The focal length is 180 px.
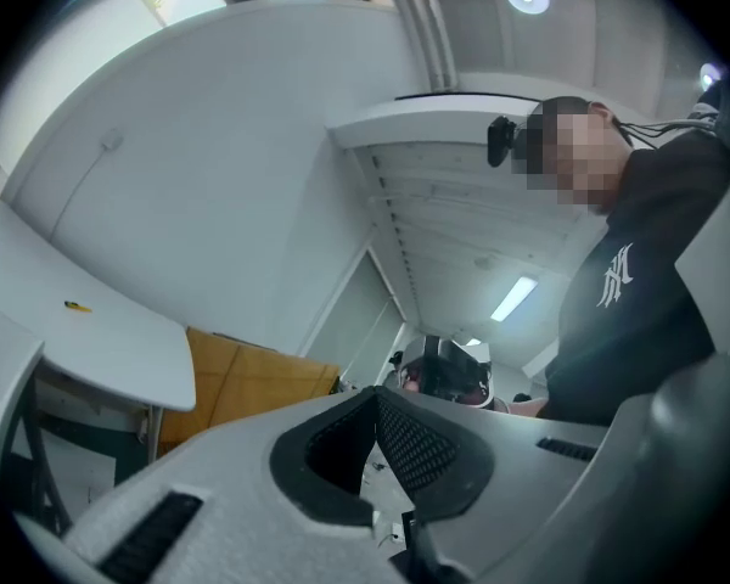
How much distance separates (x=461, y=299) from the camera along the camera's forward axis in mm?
3136

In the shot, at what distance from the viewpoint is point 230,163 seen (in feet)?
2.647

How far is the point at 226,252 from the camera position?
3.227 feet

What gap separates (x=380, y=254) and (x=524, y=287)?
6.827 feet

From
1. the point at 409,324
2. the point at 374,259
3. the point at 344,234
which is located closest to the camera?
the point at 344,234

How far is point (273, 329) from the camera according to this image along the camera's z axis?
1.461 meters

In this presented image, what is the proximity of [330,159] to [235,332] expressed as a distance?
1.584 meters

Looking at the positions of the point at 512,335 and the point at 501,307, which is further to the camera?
the point at 512,335

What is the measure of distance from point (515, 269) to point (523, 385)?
420.3 centimetres

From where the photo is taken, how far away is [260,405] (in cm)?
135.5

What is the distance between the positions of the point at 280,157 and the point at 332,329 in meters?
2.069

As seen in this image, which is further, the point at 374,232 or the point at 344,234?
the point at 374,232

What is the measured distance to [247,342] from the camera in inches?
49.33

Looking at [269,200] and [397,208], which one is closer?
[269,200]

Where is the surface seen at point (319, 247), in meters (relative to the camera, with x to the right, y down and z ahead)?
(-0.420, -0.411, 1.642)

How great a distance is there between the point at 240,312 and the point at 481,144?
7.121 ft

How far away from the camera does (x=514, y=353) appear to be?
385.0cm

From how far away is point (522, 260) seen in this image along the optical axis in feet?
5.615

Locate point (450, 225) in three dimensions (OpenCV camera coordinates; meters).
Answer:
(0.975, -0.761, 1.921)

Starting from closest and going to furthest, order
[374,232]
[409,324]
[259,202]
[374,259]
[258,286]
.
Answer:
[259,202] < [258,286] < [374,232] < [374,259] < [409,324]

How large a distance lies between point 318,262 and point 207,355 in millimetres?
1172

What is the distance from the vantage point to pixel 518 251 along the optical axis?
64.91 inches

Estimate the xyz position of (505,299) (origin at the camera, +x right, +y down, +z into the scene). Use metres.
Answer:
(2.128, 0.111, 2.382)
